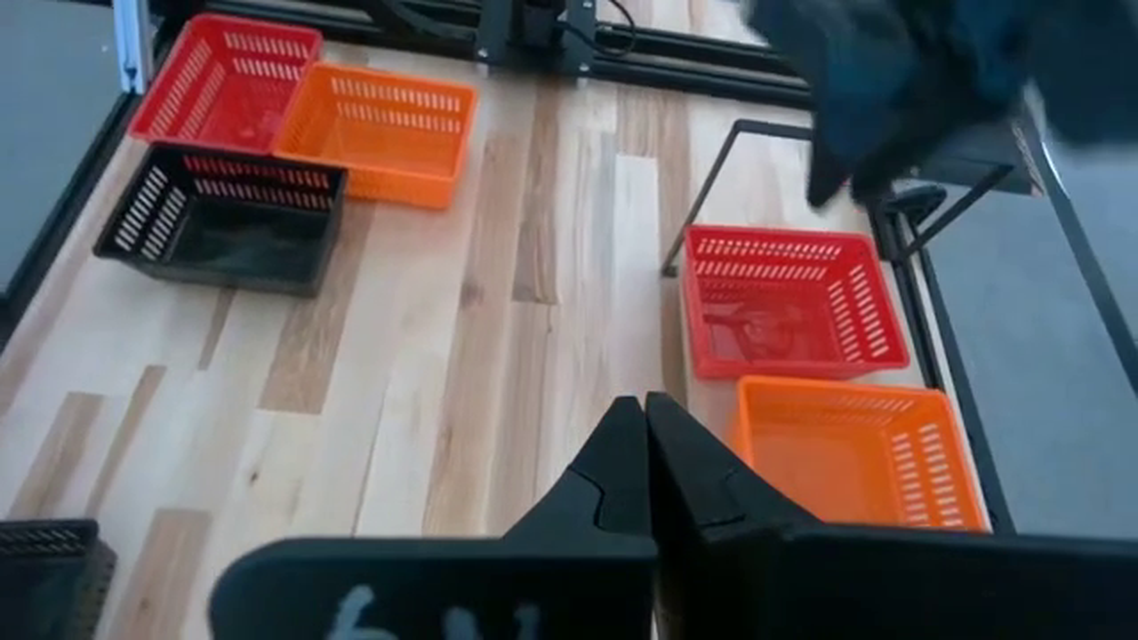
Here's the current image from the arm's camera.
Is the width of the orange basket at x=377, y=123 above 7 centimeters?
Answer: Yes
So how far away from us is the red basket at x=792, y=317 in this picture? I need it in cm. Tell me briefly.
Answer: The red basket at x=792, y=317 appears at a camera distance of 48.3 centimeters.
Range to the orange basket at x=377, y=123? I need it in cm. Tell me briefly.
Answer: The orange basket at x=377, y=123 is at a depth of 56.8 centimeters.
